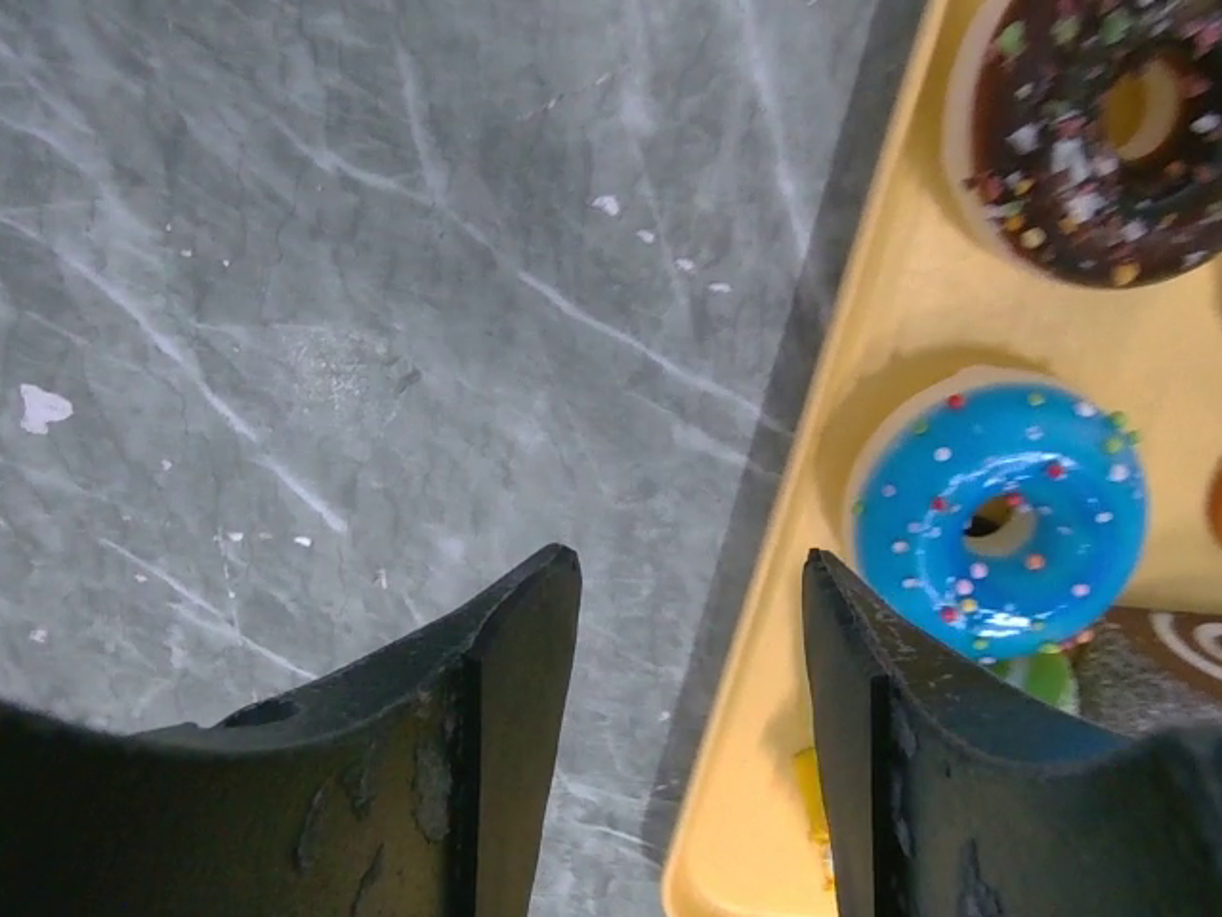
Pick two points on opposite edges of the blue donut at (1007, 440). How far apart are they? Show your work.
Actual span ≈ 6.1 cm
Opposite edges: (899, 432), (1117, 593)
Span in the image = √((1117 - 899)² + (593 - 432)²) = 271 px
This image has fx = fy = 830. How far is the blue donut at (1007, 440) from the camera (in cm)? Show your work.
Distance from the camera = focal length × actual span / span in the image = 830 × 6.1 / 271 = 18.7 cm
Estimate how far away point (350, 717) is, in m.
0.073
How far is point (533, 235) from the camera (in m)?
0.176
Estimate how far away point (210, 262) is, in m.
0.174
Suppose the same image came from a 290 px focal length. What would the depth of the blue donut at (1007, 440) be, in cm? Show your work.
Distance from the camera = focal length × actual span / span in the image = 290 × 6.1 / 271 = 6.5 cm
